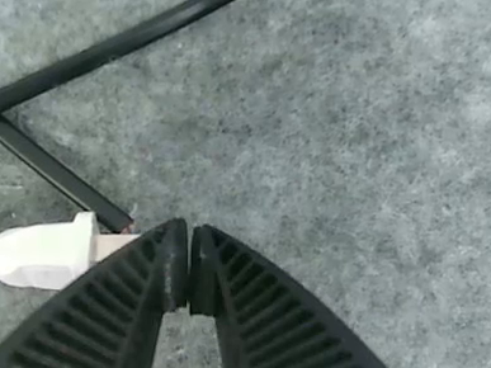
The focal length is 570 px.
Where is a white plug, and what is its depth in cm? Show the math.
Pixel: (6, 255)
Opposite edges: (19, 227), (31, 287)
Size in the image = sqrt((31 - 19)^2 + (287 - 227)^2) = 61 px
Physical size ≈ 1.3 cm
Distance = focal length * physical size / size in the image = 570 * 1.3 / 61 = 12.1 cm
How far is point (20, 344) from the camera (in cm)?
8.8
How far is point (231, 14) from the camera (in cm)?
14.4
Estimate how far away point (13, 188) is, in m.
0.14
